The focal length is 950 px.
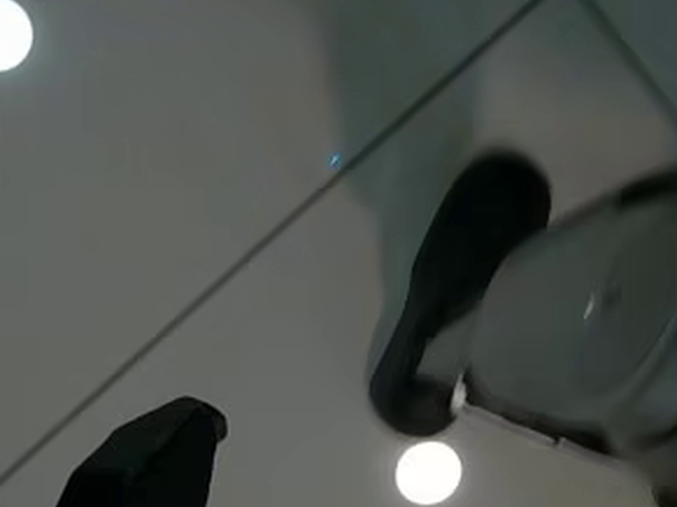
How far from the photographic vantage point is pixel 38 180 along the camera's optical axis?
22.75 inches

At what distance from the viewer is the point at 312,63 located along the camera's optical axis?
577 mm

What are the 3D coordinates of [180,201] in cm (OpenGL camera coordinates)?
(-9.4, 3.1, -58.2)

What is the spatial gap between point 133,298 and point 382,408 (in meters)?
0.17

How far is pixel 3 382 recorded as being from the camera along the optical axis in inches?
23.44

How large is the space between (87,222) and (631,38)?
350 mm

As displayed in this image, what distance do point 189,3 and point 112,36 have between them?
0.159 ft

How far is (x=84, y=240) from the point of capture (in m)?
0.58

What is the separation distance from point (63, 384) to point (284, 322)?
141 mm

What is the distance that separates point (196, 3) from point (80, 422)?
26.5 centimetres

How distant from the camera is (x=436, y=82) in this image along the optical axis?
0.58 meters

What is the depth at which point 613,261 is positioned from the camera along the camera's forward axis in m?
0.27

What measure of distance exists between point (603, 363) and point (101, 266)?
1.282 ft

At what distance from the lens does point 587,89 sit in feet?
1.93

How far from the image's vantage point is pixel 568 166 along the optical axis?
0.59 metres

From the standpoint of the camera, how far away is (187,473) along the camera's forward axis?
102 mm

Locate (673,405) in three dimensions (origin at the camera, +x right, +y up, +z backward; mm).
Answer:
(87, -40, -240)

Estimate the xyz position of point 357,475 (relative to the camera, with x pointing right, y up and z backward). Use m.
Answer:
(0.013, -0.145, -0.614)
